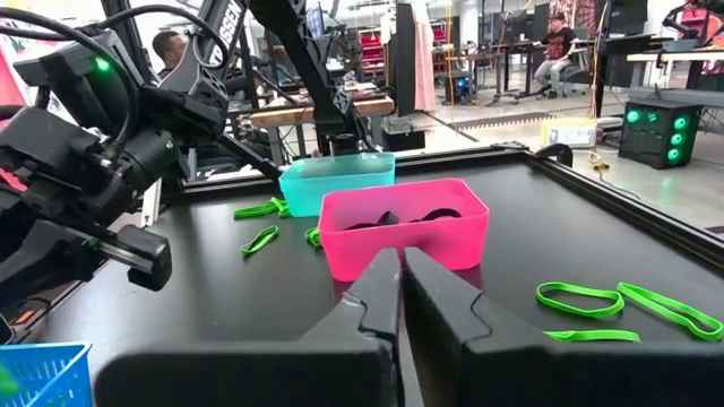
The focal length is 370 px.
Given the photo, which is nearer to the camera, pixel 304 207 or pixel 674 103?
pixel 304 207

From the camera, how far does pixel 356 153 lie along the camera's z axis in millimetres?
747

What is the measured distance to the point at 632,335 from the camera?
0.293m

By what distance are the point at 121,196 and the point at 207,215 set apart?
16.60 inches

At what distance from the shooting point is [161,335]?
38.1 centimetres

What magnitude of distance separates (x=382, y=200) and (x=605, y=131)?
3.397 m

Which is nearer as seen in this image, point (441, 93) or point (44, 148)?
point (44, 148)

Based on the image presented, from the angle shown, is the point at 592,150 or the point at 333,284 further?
the point at 592,150

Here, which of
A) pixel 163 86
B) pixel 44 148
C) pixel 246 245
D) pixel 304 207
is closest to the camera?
pixel 44 148

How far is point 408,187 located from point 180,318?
0.331 meters

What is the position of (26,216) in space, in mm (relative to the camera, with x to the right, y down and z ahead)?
(-229, 9, 250)

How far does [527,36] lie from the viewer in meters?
3.738

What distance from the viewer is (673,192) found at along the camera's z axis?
7.017 feet

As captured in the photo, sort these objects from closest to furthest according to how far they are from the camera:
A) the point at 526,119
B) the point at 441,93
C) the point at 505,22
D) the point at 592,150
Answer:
the point at 592,150 → the point at 526,119 → the point at 505,22 → the point at 441,93

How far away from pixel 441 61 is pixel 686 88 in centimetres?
210.1

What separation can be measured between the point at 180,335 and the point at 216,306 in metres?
0.048

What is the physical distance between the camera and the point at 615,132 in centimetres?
315.6

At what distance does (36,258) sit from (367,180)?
42.3 cm

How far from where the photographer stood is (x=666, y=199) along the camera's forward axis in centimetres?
207.1

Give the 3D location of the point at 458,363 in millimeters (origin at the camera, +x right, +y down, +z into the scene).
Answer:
(16, 26, 60)

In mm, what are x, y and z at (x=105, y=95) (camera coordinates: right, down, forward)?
(-210, -90, 300)

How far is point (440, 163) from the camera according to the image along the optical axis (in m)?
0.824

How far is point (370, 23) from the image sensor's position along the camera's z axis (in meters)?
3.530
